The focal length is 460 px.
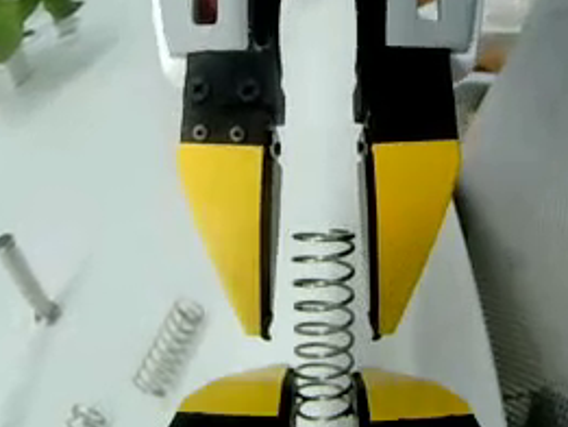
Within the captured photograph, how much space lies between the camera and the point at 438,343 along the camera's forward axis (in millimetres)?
206

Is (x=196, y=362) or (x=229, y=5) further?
(x=196, y=362)

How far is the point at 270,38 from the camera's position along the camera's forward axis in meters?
0.109

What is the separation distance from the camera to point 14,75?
22.17 inches

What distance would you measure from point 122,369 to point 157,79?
392 mm

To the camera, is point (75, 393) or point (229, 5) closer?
point (229, 5)

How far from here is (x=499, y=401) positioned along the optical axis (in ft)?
0.575

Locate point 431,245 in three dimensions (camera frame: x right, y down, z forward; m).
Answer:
(0.035, 0.008, 0.105)

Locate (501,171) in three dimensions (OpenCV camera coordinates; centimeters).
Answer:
(13.3, -2.4, 25.9)

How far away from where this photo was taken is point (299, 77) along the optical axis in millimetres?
474

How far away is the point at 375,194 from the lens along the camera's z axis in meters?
0.104

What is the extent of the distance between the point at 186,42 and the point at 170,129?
31.2cm

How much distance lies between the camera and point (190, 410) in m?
0.089

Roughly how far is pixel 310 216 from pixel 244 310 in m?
0.183

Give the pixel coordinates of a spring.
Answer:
(320, 295)

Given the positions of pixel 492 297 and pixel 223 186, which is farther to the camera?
pixel 492 297

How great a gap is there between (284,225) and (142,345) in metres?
0.115

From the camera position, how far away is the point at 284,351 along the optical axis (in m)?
0.215
